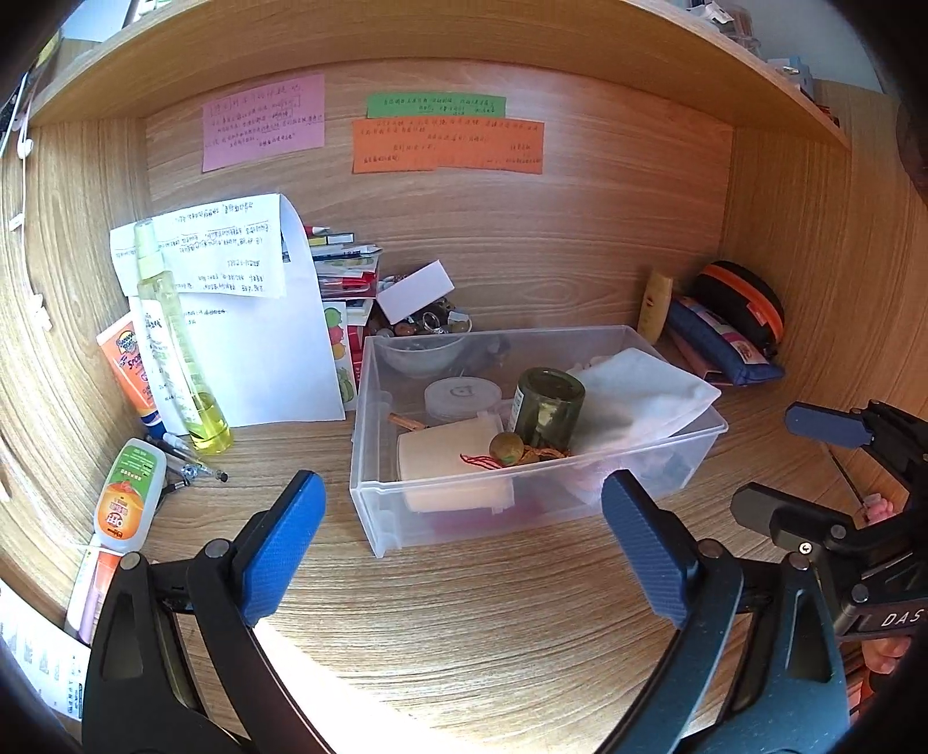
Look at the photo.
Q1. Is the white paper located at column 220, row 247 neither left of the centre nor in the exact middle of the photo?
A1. No

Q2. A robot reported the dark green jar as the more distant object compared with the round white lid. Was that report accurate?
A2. No

